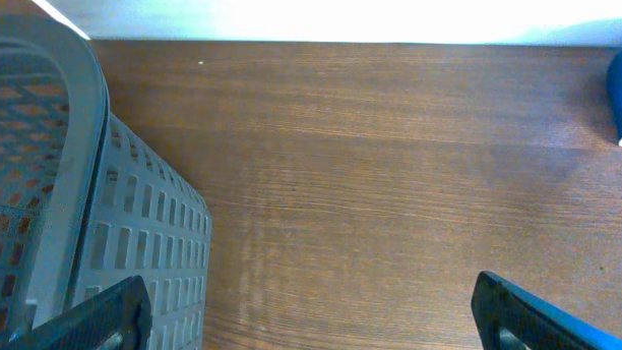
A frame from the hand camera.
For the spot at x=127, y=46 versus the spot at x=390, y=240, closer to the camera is the spot at x=390, y=240.
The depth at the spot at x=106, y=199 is 203 millimeters.
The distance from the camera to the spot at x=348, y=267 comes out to 404 millimeters.
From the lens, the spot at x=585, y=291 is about 368 millimeters away.
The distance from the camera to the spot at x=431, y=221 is 408 millimeters.
